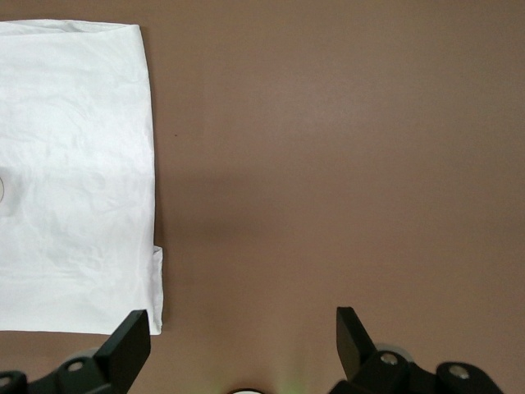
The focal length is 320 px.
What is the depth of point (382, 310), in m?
0.65
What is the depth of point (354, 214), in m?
0.62
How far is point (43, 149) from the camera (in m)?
0.59
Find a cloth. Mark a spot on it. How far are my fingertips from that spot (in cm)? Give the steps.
Where the fingertips would meet: pixel (243, 313), depth: about 16.4 cm
Cloth: pixel (80, 263), depth: about 62.3 cm
Forward = object depth - fingertip depth = 62.3 - 16.4 = 45.9 cm
Right of the fingertips: about -35.3 cm
Down from the fingertips: about 6.8 cm
Distance = sqrt(forward^2 + right^2 + down^2) = sqrt(45.9^2 + (-35.3)^2 + 6.8^2) = 58.3 cm
